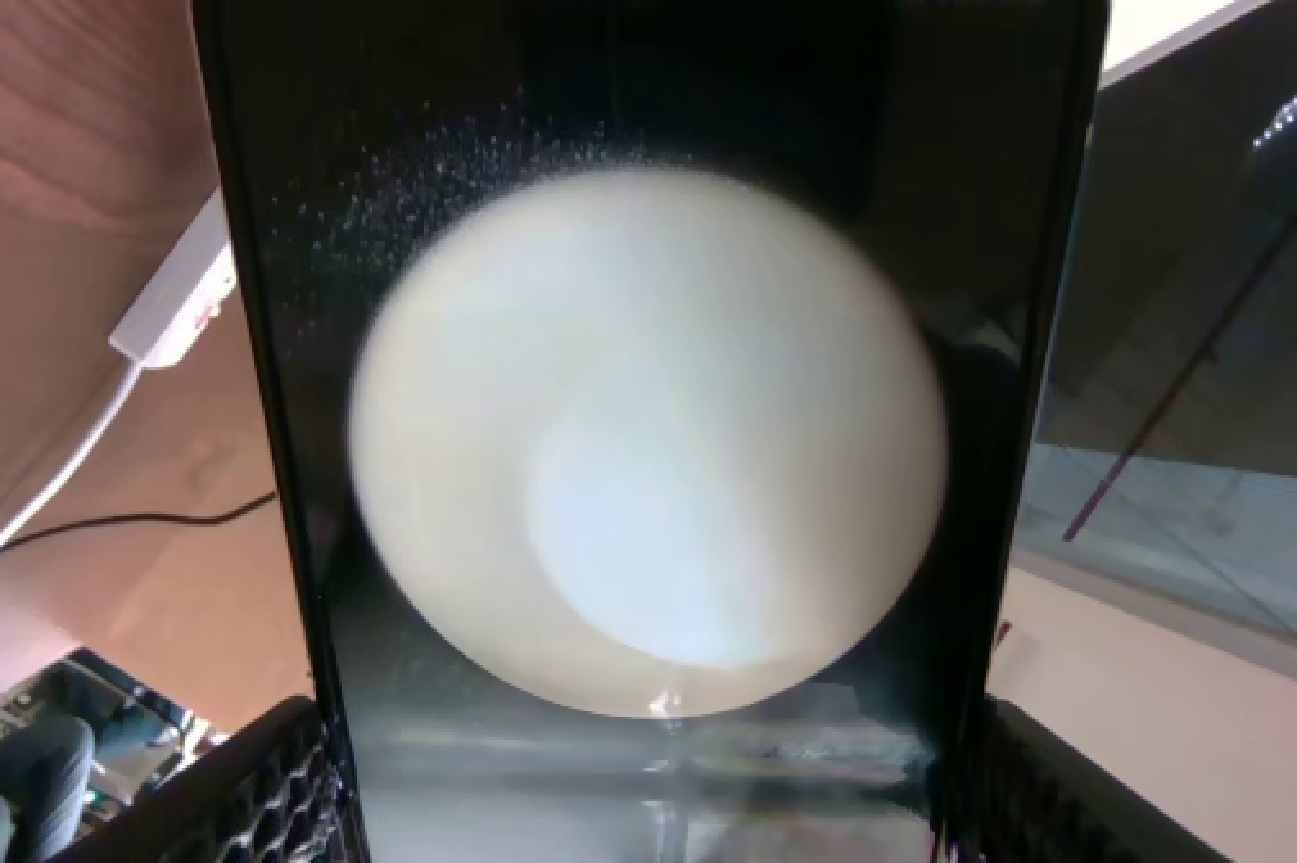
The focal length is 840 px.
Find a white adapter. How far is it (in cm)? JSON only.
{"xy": [175, 304], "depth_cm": 49.9}
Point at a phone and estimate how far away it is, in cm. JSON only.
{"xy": [889, 104], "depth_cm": 6.9}
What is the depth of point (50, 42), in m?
0.312
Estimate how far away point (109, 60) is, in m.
0.346
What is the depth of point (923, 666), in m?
0.087
